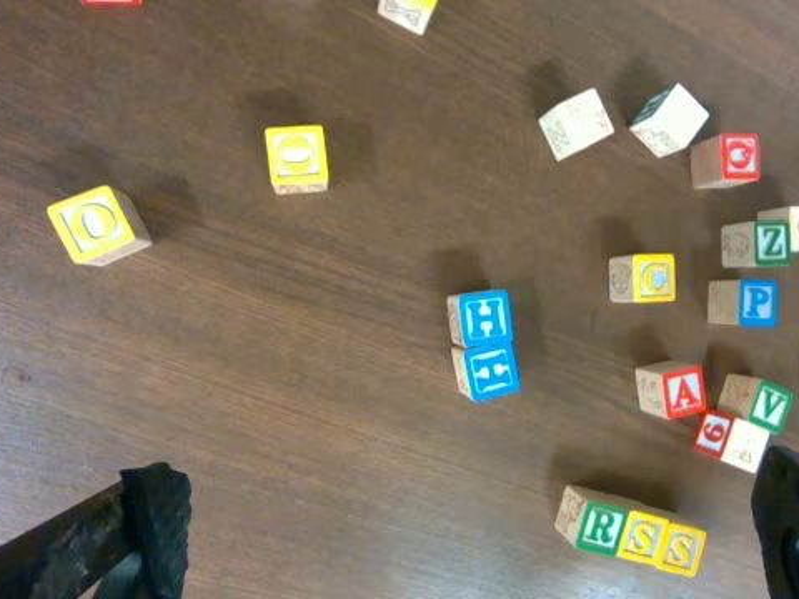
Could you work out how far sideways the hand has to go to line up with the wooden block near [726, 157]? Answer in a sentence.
Measured left/right from the fingertips, the wooden block near [726, 157] sits 17.9 cm to the right.
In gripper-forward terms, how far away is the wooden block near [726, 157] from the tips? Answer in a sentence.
Depth-wise, along the approach, the wooden block near [726, 157] lies in front of the fingers by 29.1 cm.
